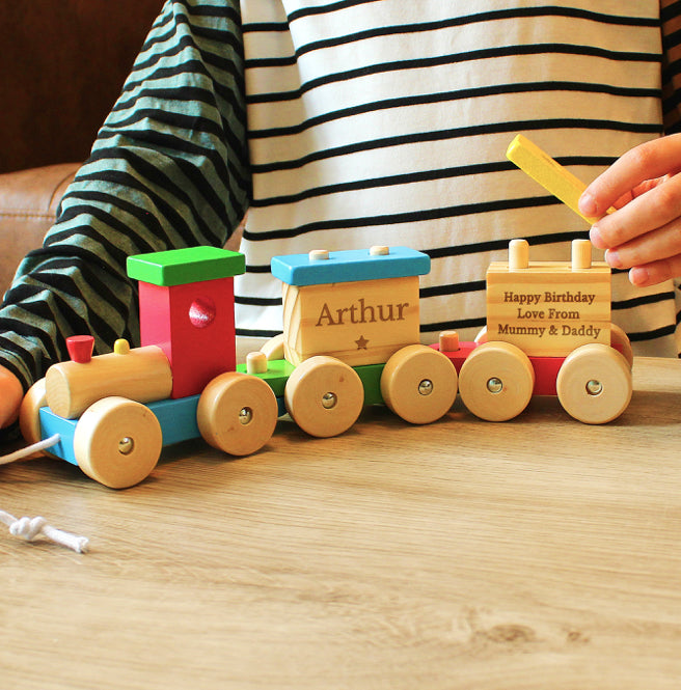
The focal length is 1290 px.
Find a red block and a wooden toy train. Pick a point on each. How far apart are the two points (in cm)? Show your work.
Red block: at (191, 330), depth ≈ 68.9 cm
Wooden toy train: at (327, 356), depth ≈ 73.3 cm
Offset in the image plane ≈ 7.3 cm
Depth offset = 73.3 - 68.9 = 4.4 cm
Distance = sqrt(offset in the image plane^2 + depth offset^2) = sqrt(7.3^2 + 4.4^2) = 8.5 cm
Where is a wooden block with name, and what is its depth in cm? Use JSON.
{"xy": [351, 320], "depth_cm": 73.7}
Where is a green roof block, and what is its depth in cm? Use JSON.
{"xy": [186, 266], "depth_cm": 67.6}
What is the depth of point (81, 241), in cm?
80.5
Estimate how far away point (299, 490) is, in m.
0.640
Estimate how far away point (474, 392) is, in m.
0.736
